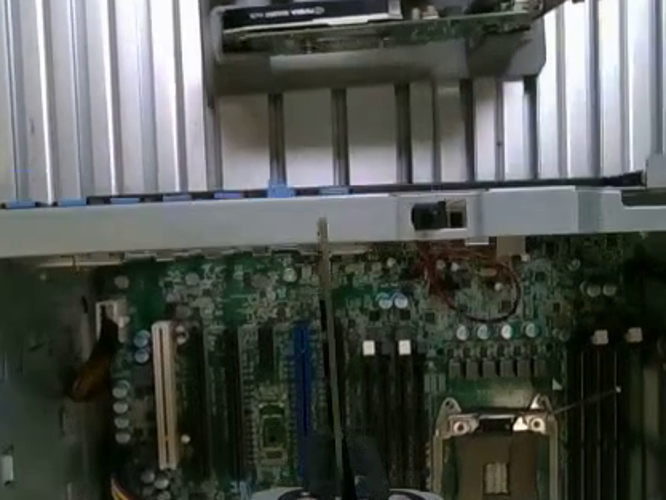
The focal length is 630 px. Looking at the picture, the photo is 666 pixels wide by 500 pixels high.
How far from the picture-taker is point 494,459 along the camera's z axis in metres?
0.385

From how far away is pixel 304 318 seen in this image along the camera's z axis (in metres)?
0.378

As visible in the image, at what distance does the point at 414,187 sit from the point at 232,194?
0.110 metres

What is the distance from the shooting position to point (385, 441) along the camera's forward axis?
0.378 metres

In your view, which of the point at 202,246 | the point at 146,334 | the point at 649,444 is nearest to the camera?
the point at 202,246

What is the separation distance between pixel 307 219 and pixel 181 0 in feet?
0.761

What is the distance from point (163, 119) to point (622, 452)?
1.148 feet

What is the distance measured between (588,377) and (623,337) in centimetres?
3.2

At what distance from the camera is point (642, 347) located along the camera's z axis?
15.32 inches

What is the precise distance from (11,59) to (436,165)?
272mm

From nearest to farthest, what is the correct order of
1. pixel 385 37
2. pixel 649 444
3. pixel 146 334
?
pixel 385 37
pixel 146 334
pixel 649 444

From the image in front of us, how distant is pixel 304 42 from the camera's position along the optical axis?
330 millimetres

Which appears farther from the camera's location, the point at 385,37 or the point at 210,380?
the point at 210,380

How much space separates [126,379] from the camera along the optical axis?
0.369 metres

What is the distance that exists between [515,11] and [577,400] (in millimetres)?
228

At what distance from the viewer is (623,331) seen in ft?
1.252

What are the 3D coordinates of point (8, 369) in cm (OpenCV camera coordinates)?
(-13.6, 5.0, 25.2)

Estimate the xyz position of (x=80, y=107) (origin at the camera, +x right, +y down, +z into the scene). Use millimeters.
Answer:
(-156, -88, 383)

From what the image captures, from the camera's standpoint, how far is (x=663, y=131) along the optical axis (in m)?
0.416

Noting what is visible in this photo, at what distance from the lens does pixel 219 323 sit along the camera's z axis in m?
0.374

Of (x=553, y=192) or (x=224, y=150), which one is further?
(x=224, y=150)

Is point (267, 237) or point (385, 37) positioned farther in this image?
point (385, 37)

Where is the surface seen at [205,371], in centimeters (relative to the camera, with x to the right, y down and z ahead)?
(-7.6, 7.2, 36.6)
